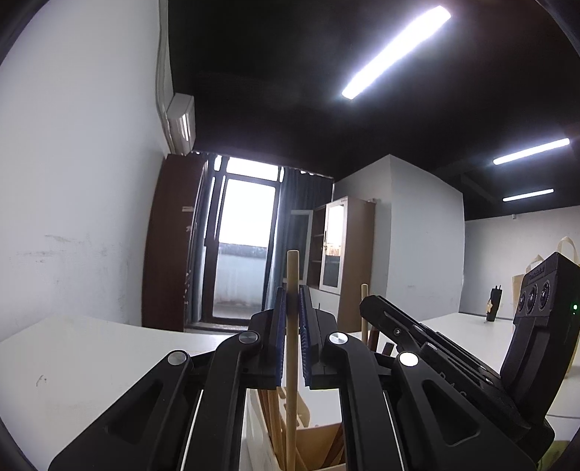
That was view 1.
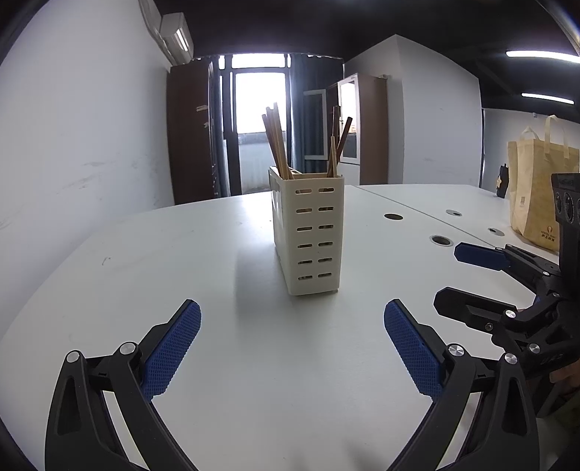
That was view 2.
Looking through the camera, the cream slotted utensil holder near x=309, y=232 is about 0.26 meters away.
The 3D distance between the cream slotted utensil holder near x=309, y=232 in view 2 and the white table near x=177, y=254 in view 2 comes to 0.31 meters.
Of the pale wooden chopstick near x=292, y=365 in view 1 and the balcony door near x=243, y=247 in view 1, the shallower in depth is the pale wooden chopstick.
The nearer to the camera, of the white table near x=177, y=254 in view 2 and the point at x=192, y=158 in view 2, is the white table near x=177, y=254 in view 2.
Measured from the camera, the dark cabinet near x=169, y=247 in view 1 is 1.83 meters away.
